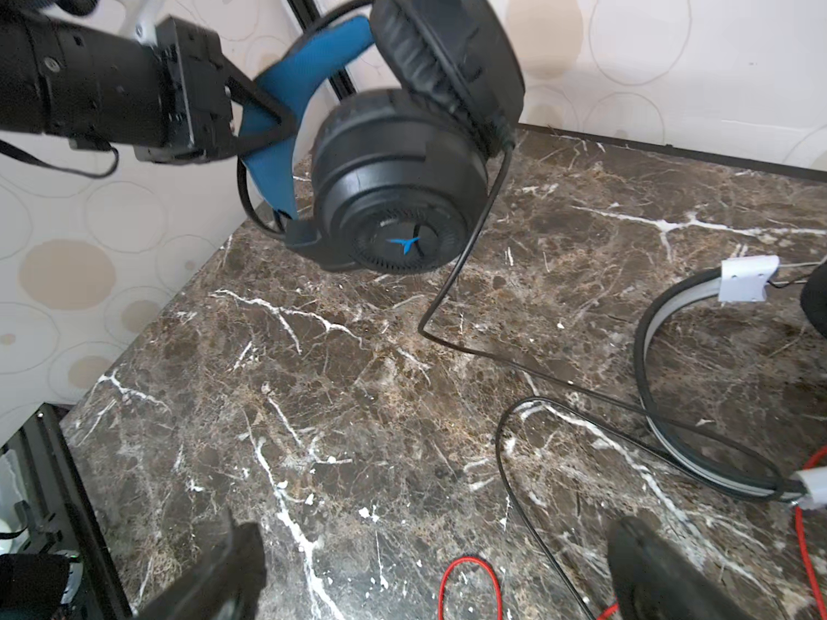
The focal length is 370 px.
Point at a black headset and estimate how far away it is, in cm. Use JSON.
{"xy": [408, 143], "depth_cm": 17.1}
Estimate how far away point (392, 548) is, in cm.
32.3
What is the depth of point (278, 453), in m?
0.41
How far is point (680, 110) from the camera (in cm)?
42.5
